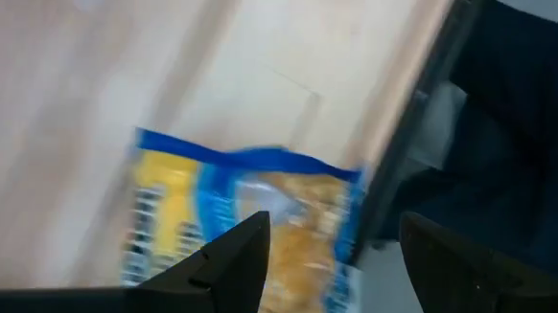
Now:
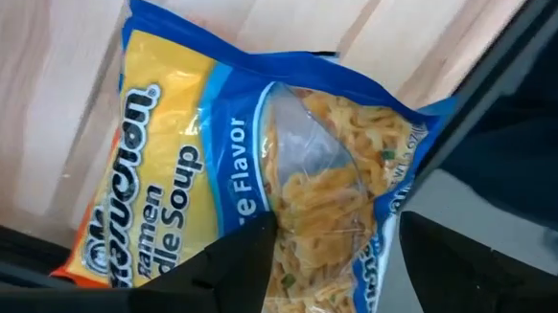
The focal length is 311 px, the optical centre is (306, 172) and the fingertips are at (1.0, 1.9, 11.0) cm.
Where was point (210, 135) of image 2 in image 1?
[202, 212]
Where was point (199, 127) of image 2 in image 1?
[194, 208]
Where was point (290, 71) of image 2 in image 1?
[255, 161]
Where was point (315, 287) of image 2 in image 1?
out of view
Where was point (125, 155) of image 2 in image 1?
[141, 238]
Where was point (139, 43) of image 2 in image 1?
[145, 158]
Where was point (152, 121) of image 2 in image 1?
[158, 209]
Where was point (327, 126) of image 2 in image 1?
[284, 191]
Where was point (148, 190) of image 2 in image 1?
[160, 259]
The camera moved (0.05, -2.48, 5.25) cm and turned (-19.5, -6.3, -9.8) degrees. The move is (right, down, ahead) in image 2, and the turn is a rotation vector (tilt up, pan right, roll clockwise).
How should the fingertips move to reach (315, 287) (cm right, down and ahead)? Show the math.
Match in image 1: out of view, so can't triangulate
Estimated depth: about 10.8 cm
Right of the camera = (x - centre x) * depth / focal length = (315 - 306) * 10.8 / 311 = 0.3 cm
Down from the camera = (y - centre y) * depth / focal length = (287 - 172) * 10.8 / 311 = 4.0 cm
From the fingertips = (right, down, depth) - fingertips = (0.3, 4.0, 10.8) - (1.0, 1.9, 11.0) = (-0.7, 2.1, -0.2) cm
Is that point where the fingertips would close? no
